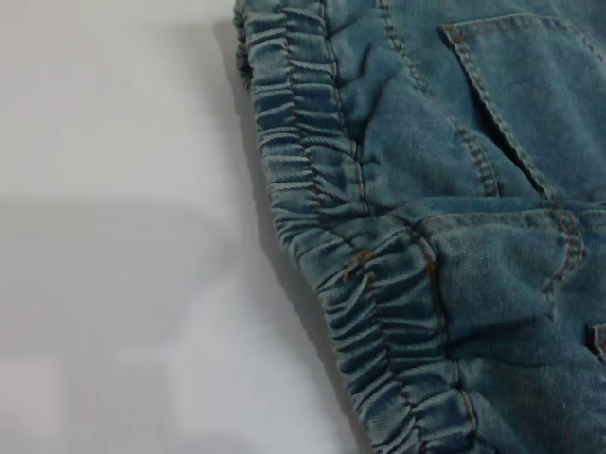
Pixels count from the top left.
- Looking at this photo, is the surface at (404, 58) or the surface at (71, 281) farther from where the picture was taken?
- the surface at (404, 58)
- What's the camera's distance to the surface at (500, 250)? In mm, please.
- about 243 mm
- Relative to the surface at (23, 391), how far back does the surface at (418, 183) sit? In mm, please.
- about 70 mm
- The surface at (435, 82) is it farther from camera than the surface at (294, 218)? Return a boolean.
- true
